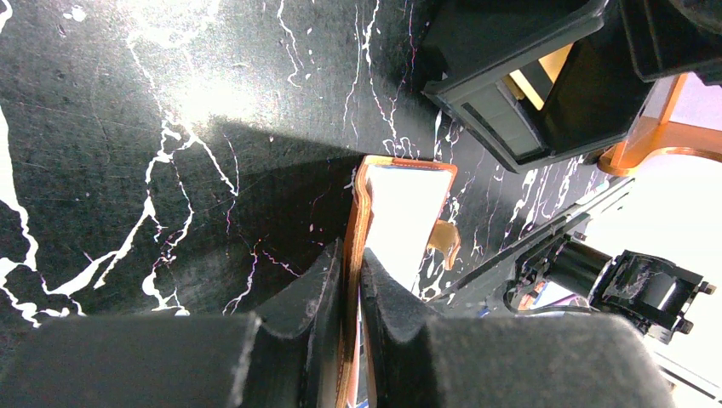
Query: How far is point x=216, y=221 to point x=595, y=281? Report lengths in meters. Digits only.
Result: 0.442
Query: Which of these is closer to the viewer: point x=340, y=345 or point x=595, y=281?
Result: point x=340, y=345
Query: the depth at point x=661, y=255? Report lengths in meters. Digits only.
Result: 0.633
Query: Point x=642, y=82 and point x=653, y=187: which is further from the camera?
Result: point x=653, y=187
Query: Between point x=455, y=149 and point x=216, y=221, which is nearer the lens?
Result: point x=216, y=221
